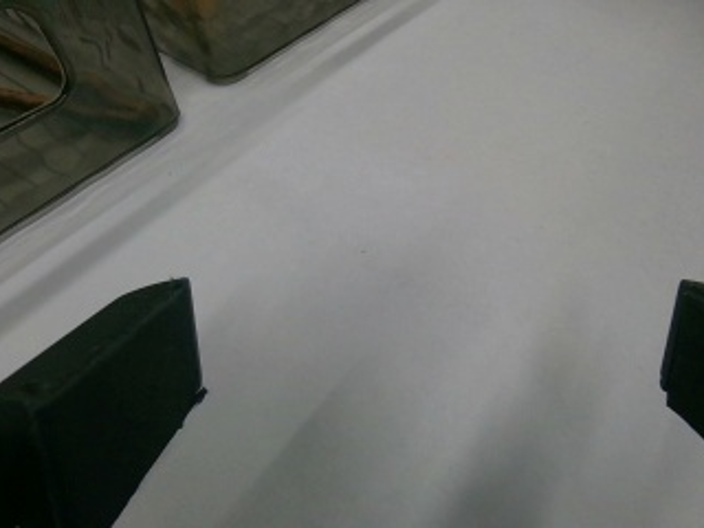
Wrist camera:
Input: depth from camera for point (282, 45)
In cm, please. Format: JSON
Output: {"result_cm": 22.2}
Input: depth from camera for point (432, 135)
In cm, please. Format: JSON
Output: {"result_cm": 19.0}
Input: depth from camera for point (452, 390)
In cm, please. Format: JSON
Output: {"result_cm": 12.8}
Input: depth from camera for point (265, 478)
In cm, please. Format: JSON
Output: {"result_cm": 11.7}
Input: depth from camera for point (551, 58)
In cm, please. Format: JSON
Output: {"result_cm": 22.1}
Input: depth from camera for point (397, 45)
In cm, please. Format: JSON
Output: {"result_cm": 22.9}
